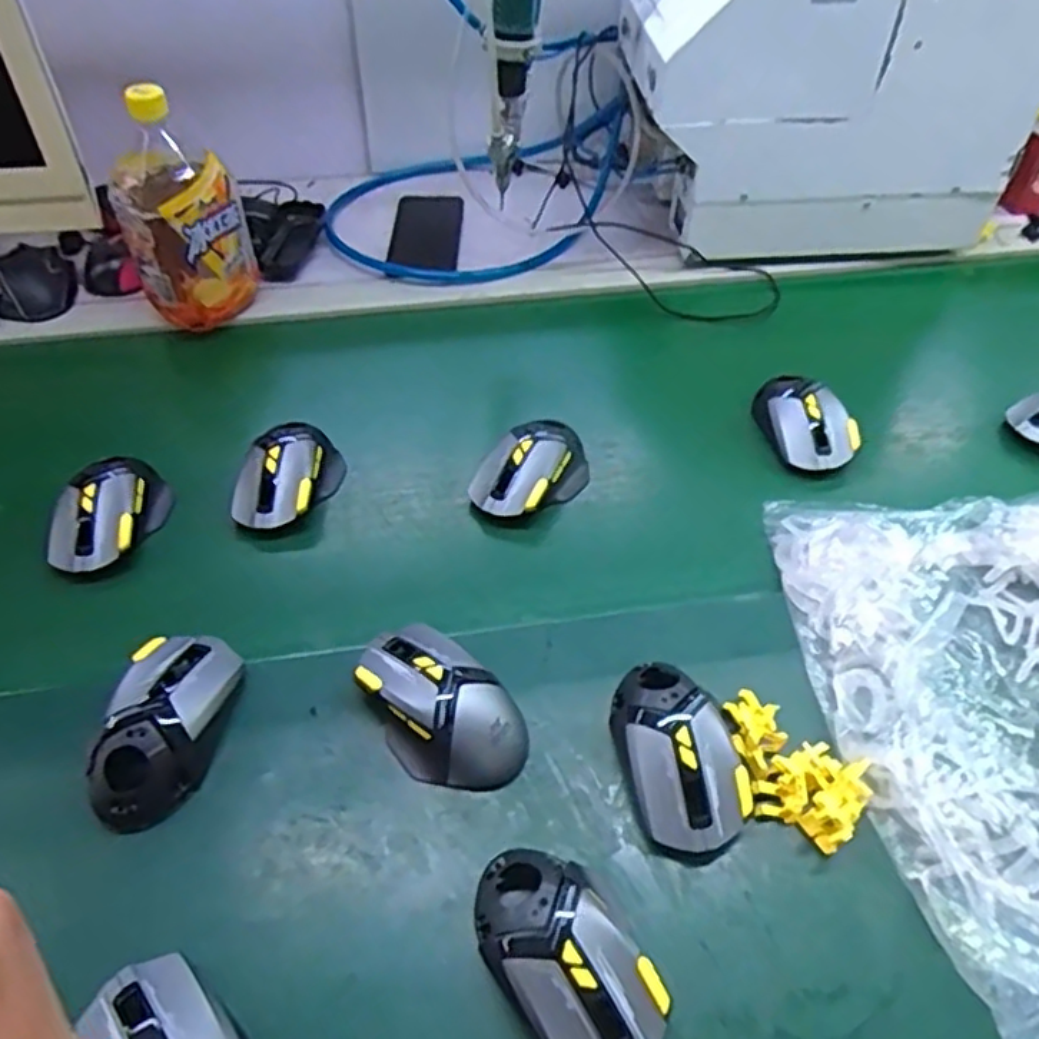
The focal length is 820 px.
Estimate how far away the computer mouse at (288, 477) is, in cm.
65.7
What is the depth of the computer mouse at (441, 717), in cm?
51.1
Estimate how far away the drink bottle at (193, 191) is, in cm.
76.2
